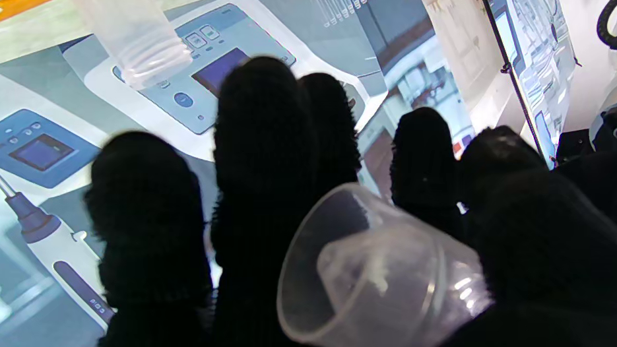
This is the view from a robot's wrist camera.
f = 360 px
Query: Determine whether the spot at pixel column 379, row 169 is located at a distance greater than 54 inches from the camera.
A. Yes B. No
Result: B
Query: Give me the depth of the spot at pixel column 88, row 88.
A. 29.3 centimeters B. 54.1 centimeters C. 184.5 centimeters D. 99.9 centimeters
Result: B
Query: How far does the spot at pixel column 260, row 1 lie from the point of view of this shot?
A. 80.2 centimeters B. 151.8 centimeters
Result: A
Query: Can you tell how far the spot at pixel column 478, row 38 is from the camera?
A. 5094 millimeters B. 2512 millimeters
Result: B
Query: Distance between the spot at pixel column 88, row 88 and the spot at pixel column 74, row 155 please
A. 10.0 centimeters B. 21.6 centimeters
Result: A
